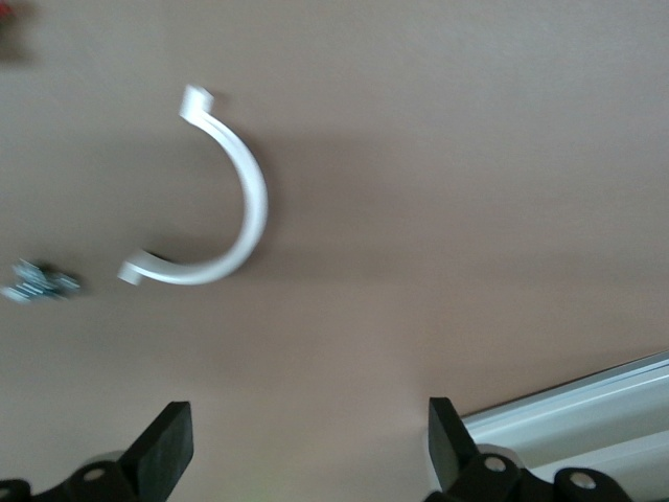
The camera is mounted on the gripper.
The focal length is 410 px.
Q1. If the gripper moves 5 in in the direction it points, is it still short of the clip at (x=256, y=204), or not?
[1] No
[2] Yes
A1. 2

Q2. right of the claw: the clip at (x=256, y=204)?
[1] Yes
[2] No
A2. 2

Q3. Find how much the clip at (x=256, y=204) is above or below the end effector axis, per the wrist camera.
[1] 4 in up
[2] 4 in down
A3. 1

